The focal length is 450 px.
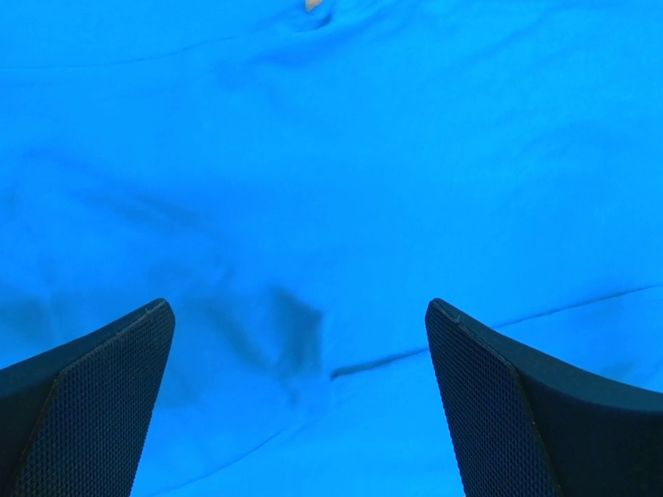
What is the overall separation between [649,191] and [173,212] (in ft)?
1.165

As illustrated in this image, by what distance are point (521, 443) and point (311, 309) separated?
6.87 inches

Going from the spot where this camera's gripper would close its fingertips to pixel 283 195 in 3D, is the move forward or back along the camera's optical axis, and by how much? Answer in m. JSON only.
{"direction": "forward", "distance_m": 0.091}

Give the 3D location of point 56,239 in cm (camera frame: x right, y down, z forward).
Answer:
(-12.4, -0.4, 19.7)

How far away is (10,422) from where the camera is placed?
0.069 meters

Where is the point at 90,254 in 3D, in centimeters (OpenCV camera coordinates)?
(-11.2, 0.3, 20.3)

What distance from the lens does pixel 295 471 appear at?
25.5cm

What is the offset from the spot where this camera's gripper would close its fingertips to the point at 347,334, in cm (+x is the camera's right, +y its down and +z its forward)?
(2.0, 2.9, 11.3)

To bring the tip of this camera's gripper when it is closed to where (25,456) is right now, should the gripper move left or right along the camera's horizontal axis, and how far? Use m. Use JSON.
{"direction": "left", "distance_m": 0.041}

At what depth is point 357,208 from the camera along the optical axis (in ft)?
0.843

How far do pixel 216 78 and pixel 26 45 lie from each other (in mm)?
81

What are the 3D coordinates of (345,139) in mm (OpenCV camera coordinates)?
(8, -61, 251)

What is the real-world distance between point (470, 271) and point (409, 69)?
0.131 m

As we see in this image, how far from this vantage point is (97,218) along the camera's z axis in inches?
7.99

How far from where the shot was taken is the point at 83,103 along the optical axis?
198 millimetres

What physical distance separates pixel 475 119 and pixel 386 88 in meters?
0.065

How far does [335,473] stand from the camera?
0.870ft

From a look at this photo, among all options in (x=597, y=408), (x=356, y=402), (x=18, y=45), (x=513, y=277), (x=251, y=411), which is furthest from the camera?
(x=513, y=277)

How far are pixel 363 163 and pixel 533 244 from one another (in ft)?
0.463

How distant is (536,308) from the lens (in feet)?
1.049

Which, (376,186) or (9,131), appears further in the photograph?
(376,186)

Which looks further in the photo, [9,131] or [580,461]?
[9,131]

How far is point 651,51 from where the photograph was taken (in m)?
0.343

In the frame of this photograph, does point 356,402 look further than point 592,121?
No

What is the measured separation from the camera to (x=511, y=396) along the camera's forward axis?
8.7 cm

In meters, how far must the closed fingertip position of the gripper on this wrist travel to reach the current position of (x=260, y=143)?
0.116

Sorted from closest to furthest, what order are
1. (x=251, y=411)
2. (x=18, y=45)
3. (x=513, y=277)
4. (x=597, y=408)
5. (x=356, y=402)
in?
(x=597, y=408) → (x=18, y=45) → (x=251, y=411) → (x=356, y=402) → (x=513, y=277)
